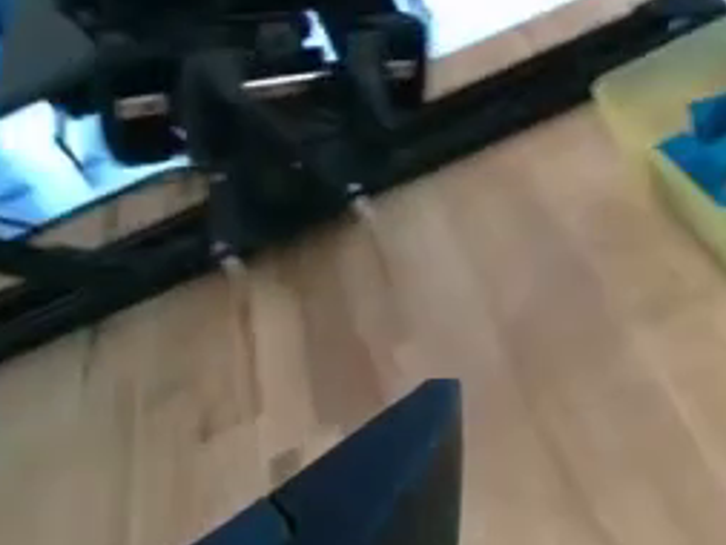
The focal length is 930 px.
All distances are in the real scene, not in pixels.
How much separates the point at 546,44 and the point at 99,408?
0.470 m

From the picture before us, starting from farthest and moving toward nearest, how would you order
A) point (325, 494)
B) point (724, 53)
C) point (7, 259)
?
point (7, 259) → point (724, 53) → point (325, 494)

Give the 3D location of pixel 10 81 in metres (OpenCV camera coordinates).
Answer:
(-0.366, -0.204, 1.074)

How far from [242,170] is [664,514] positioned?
1.401ft

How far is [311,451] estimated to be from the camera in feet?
1.838

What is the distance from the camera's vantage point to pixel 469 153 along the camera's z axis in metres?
0.731

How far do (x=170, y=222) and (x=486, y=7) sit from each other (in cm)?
219.7

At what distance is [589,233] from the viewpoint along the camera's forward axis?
602 mm

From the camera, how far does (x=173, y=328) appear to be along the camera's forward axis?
2.342 feet

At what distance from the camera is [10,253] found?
2.370 feet

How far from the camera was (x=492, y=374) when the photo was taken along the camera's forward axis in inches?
21.36

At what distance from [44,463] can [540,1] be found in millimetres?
2357

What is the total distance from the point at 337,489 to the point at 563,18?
2.704ft

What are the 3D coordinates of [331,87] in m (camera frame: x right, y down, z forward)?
(-0.015, -0.103, 0.530)

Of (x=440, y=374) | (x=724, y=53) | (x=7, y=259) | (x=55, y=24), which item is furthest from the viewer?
(x=55, y=24)

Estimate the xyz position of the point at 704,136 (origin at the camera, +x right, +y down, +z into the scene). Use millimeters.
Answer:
(228, -92, 592)

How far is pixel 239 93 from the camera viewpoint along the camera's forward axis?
48.4 cm

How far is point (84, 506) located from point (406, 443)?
0.560 m

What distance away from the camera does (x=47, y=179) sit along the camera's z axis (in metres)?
3.242

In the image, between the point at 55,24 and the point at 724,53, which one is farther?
the point at 55,24

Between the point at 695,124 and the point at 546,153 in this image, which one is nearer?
the point at 695,124

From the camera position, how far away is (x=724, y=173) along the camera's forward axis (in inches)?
22.27

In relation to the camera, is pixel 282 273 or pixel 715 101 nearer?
pixel 715 101
